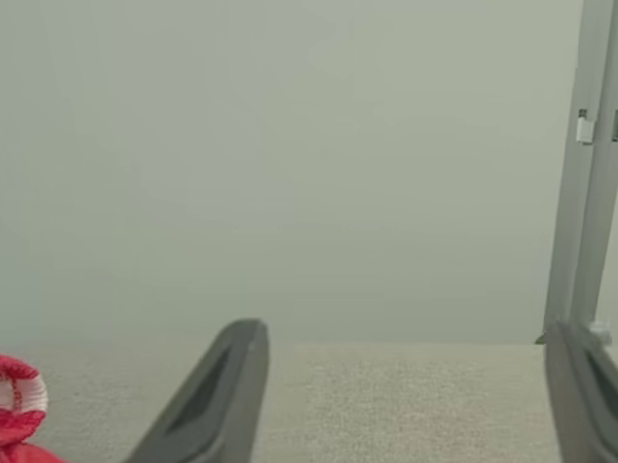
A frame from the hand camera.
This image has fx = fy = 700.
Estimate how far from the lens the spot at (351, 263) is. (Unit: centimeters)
80.6 cm

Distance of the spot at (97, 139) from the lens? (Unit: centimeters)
78.5 cm

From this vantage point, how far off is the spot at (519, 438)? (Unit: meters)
0.368 m

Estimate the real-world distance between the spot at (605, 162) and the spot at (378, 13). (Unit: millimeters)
296 mm

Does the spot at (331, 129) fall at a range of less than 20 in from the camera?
no

